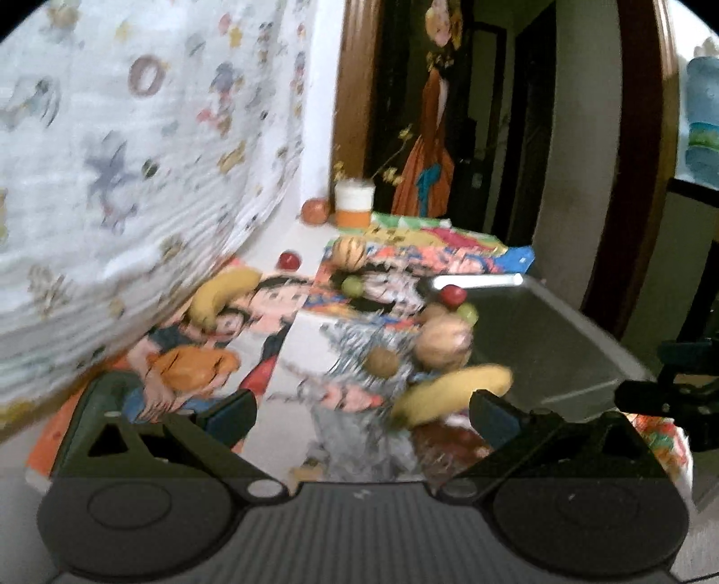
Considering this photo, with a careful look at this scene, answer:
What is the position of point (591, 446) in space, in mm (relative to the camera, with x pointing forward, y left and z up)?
(65, -58, -35)

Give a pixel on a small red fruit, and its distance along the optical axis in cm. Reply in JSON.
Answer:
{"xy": [289, 261], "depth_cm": 45.3}

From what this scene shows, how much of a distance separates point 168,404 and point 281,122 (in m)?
0.448

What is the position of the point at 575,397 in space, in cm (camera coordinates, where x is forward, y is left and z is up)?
(25.7, -19.8, -8.1)

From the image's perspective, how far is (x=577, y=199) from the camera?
46.50 inches

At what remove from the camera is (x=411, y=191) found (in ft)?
3.789

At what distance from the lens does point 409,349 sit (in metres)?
0.313

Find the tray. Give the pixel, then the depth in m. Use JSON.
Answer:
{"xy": [548, 346], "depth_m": 0.333}

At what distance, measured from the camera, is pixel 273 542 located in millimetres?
44

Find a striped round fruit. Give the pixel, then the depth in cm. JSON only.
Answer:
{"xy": [348, 252], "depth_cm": 45.5}

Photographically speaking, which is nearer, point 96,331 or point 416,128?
point 96,331

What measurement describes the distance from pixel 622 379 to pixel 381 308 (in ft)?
0.959

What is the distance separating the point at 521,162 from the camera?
2117 millimetres

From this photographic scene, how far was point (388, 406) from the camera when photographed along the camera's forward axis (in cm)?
23.8

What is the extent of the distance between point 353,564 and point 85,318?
0.746ft

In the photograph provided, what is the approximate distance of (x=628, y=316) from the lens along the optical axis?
0.771 meters

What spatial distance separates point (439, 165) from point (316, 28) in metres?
0.852

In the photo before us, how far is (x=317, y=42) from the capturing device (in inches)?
22.69

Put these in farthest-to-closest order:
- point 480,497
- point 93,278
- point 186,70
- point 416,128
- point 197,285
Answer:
point 416,128
point 197,285
point 186,70
point 93,278
point 480,497

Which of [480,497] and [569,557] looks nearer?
[569,557]

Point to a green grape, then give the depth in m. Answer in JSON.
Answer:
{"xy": [352, 285], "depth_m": 0.398}
